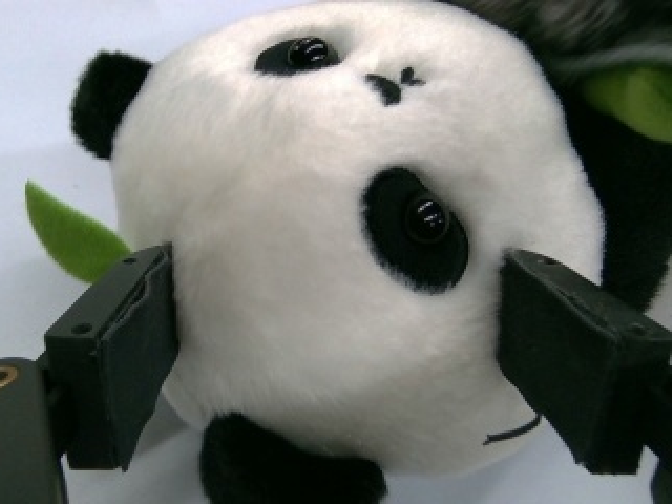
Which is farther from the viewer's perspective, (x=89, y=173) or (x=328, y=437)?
(x=89, y=173)

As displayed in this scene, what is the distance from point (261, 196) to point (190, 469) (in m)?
0.091

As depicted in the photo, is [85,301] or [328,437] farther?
[328,437]

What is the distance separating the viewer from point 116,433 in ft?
0.211

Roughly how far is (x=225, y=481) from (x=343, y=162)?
7.0 cm

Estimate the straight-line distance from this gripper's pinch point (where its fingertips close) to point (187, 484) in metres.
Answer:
0.078

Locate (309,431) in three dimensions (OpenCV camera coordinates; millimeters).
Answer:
(-5, 36, 90)

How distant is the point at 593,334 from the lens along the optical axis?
0.069 metres

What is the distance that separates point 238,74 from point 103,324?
7.7cm

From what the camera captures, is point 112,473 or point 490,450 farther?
point 112,473

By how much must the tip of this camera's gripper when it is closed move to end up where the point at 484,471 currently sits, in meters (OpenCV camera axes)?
(0.054, 0.071, 0.055)

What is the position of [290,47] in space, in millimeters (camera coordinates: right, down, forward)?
(-11, -48, 105)

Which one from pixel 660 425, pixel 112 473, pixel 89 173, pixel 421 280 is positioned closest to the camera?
pixel 660 425

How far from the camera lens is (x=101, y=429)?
6.3cm

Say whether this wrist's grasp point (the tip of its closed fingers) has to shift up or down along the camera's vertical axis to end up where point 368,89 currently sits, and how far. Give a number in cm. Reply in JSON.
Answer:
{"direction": "up", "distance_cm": 4.8}

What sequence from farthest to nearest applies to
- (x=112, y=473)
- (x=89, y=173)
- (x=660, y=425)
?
(x=89, y=173), (x=112, y=473), (x=660, y=425)

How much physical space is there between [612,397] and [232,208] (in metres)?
0.078

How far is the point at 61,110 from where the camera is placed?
20.2 cm

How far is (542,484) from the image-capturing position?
0.174 meters

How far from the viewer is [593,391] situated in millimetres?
69

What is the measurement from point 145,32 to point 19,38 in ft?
0.219

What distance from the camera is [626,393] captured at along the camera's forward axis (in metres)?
0.067

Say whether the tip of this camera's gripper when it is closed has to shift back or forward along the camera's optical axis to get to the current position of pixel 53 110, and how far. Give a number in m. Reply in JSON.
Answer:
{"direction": "forward", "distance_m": 0.086}

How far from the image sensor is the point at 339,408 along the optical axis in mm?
99

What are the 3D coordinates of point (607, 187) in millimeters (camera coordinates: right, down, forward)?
(69, -16, 124)

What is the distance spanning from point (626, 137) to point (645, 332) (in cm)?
7.4

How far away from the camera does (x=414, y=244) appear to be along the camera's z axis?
9.3cm
